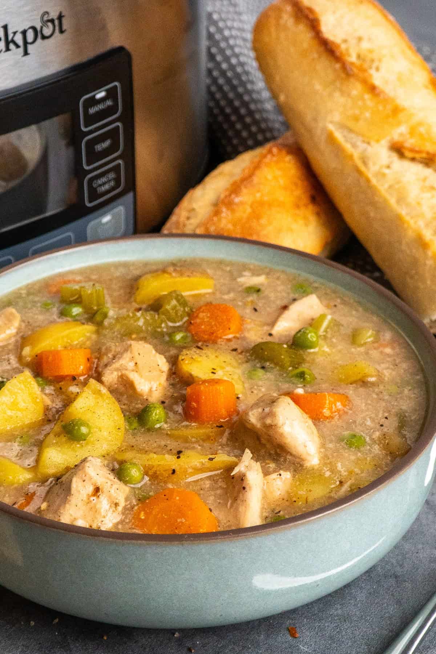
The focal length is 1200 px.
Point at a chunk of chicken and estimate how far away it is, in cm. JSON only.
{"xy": [86, 496], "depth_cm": 40.2}
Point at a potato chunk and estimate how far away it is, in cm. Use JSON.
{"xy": [176, 464], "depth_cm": 42.6}
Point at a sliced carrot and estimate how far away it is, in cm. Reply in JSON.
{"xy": [174, 513], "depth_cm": 40.0}
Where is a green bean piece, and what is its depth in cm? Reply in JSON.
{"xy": [276, 355], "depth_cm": 48.1}
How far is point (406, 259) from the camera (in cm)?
58.9
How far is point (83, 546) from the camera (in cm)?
37.8
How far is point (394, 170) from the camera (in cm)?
60.0
